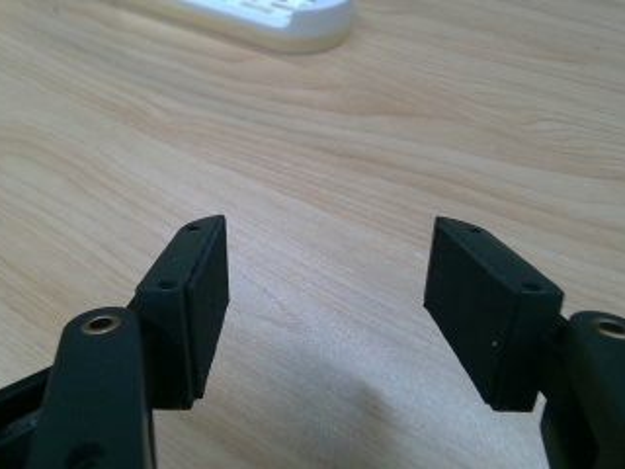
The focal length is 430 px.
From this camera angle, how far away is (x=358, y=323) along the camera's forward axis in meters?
0.140

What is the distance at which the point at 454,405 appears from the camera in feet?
0.412

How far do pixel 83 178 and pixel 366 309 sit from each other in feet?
0.415

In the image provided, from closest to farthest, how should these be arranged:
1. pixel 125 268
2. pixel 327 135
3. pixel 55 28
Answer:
1. pixel 125 268
2. pixel 327 135
3. pixel 55 28

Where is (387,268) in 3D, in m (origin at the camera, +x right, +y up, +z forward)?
(0.027, -0.012, 0.154)

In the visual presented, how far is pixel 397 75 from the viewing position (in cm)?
23.4

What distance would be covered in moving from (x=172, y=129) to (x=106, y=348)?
15.3 centimetres

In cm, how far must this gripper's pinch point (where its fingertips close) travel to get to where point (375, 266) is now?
4.6

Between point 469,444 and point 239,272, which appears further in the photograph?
point 239,272

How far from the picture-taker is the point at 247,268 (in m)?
0.150

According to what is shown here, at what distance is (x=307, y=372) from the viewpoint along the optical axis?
12.8 centimetres

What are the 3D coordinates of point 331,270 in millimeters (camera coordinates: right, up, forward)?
(6, -13, 152)

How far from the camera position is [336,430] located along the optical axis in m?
0.119

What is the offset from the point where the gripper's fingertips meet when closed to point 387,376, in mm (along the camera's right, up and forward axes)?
(19, -37, 17)

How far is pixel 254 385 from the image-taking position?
125 millimetres

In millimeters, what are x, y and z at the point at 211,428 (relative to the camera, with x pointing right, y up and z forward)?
(-28, -54, 117)

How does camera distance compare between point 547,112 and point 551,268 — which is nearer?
point 551,268

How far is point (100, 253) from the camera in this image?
15.0 cm

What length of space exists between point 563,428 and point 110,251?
14.2cm

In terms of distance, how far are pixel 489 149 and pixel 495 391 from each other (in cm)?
14.6

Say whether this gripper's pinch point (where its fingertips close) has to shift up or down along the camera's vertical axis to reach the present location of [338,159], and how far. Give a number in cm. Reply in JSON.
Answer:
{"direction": "up", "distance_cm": 4.0}

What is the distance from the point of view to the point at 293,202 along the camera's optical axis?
171 mm

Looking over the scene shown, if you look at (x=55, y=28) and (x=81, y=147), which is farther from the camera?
(x=55, y=28)

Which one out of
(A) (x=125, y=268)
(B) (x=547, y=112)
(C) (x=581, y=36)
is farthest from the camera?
(C) (x=581, y=36)

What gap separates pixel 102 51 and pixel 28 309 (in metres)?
0.162

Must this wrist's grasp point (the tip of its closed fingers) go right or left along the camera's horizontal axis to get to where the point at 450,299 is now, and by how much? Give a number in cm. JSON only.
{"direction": "right", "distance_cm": 2.6}

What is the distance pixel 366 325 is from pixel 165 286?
8.2 cm
